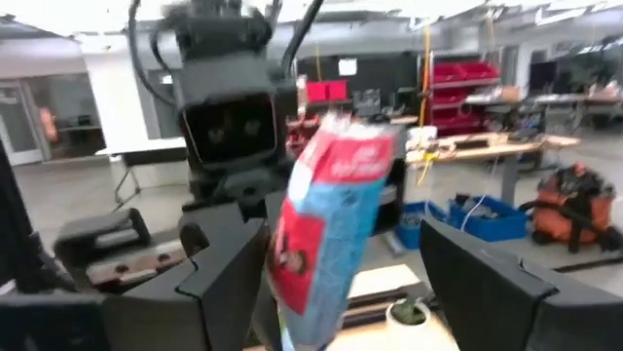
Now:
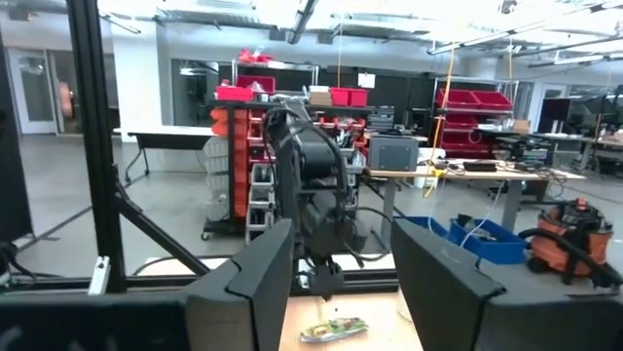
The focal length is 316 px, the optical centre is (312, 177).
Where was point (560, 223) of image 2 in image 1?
[560, 192]
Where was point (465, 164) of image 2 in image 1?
[456, 143]
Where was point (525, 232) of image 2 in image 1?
[525, 205]
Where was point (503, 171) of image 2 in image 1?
[496, 145]
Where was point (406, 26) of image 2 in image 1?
[380, 6]
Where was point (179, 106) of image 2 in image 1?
[164, 118]
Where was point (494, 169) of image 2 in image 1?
[487, 145]
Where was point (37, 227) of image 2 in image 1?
hidden
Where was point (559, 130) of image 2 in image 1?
[549, 90]
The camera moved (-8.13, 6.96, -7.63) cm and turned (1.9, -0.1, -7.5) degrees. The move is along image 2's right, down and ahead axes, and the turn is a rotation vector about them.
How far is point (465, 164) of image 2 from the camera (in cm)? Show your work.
Match in image 1: (456, 143)
Lens distortion: small
With the camera's turn undone = (456, 143) rotated by (-1.9, 0.1, 7.5) degrees = (459, 173)
Disparity in y = 173 − 164 = 9 px, too small to triangulate
Estimated depth ≈ 261.9 cm
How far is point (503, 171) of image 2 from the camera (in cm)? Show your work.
Match in image 1: (496, 145)
Lens distortion: small
With the camera's turn undone = (496, 145) rotated by (-1.9, 0.1, 7.5) degrees = (498, 180)
Disparity in y = 180 − 171 = 9 px, too small to triangulate
Estimated depth ≈ 256.2 cm
